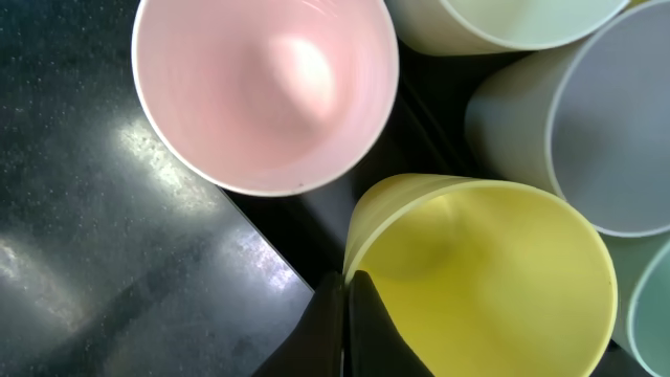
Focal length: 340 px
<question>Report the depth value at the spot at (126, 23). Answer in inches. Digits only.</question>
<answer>7</answer>
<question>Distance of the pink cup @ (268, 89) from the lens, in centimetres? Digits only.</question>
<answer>16</answer>
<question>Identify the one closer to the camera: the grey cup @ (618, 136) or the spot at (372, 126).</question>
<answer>spot at (372, 126)</answer>
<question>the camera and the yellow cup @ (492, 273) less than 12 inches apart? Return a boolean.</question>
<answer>True</answer>
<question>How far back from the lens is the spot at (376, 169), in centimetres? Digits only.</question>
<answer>19</answer>
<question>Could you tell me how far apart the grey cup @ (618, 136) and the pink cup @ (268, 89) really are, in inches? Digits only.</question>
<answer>6</answer>
